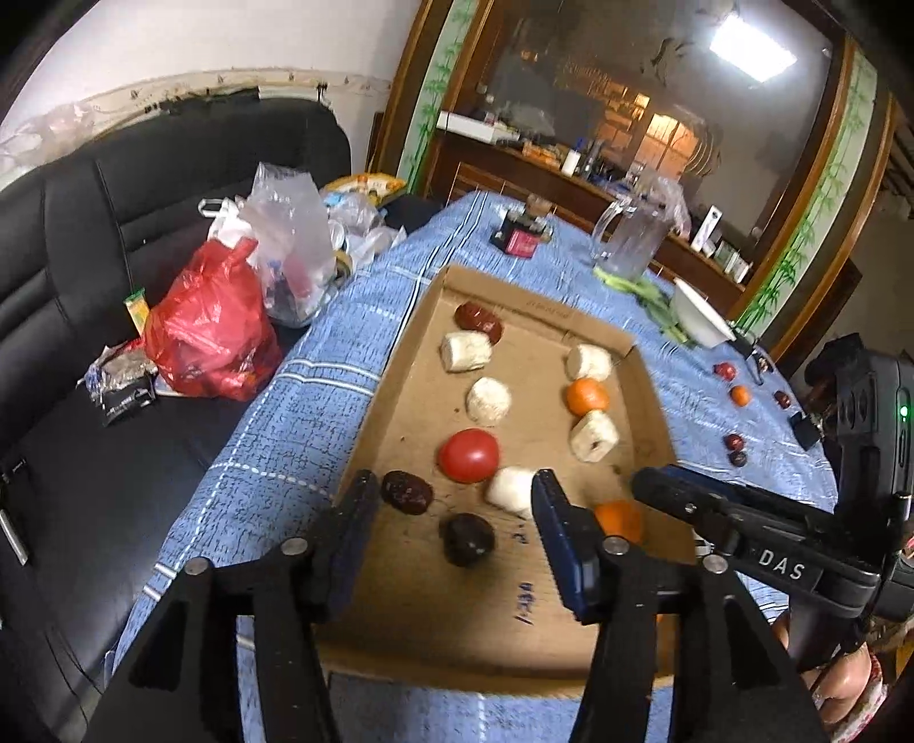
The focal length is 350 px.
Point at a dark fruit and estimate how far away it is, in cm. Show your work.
Position in the image: (404, 491)
Opposite edges: (383, 479), (429, 505)
Size in pixels = sqrt((429 - 383)^2 + (505 - 479)^2) = 53 px
True size ≈ 2.6 cm
Distance = focal length * true size / size in pixels = 350 * 2.6 / 53 = 17.2 cm
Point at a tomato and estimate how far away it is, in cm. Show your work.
Position in the image: (468, 458)
Opposite edges: (438, 459), (499, 452)
Size in pixels = sqrt((499 - 438)^2 + (459 - 452)^2) = 61 px
True size ≈ 3.3 cm
Distance = focal length * true size / size in pixels = 350 * 3.3 / 61 = 18.9 cm
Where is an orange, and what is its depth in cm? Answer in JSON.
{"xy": [585, 395], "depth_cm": 25.3}
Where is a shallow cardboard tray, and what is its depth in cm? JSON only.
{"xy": [423, 620], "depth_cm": 13.6}
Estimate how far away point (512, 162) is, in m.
0.98
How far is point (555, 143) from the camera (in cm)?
103.2
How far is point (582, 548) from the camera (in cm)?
7.6
